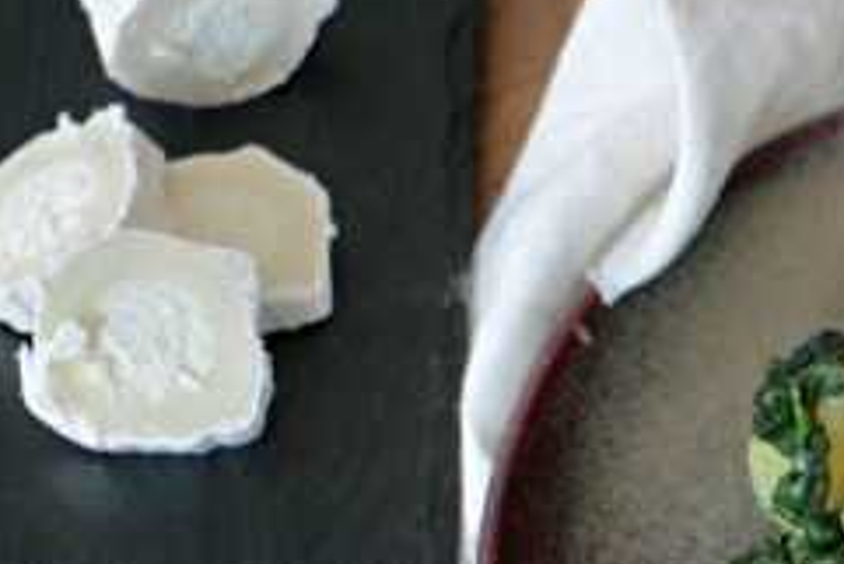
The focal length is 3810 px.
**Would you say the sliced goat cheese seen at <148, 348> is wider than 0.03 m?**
yes

